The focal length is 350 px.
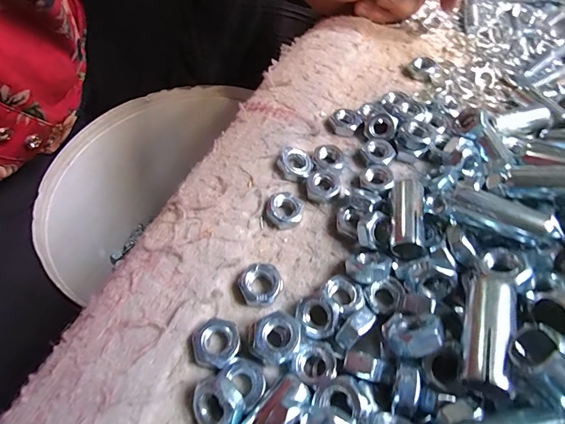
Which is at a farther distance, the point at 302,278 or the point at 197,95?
the point at 197,95

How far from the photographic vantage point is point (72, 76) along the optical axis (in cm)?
30.0

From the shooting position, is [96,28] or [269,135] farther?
[96,28]

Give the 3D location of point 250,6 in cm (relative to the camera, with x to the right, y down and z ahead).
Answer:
(-3.4, -21.4, 36.4)

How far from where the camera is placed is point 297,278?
149 mm

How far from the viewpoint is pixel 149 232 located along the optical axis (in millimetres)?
155

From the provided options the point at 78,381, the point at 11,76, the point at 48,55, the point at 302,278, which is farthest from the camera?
the point at 48,55

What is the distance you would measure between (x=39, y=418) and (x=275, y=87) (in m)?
0.19

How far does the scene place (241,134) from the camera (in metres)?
0.19

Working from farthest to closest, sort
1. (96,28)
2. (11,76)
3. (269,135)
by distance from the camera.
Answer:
1. (96,28)
2. (11,76)
3. (269,135)

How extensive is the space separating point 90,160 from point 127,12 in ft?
0.57

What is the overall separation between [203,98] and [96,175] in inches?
6.55

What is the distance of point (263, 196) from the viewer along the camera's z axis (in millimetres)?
167

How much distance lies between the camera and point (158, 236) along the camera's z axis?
0.15 meters

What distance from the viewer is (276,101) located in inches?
8.10

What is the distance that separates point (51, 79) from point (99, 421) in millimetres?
267

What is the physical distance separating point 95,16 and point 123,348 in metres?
0.40

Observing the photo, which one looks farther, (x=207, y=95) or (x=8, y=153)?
(x=207, y=95)

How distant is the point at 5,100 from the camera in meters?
0.24

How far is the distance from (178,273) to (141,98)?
1.172ft

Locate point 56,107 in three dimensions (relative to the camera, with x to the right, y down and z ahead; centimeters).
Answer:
(-19.3, -8.9, 30.0)

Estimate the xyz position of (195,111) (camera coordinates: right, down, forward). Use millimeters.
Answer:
(-118, -136, 474)

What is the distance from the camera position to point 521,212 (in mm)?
127
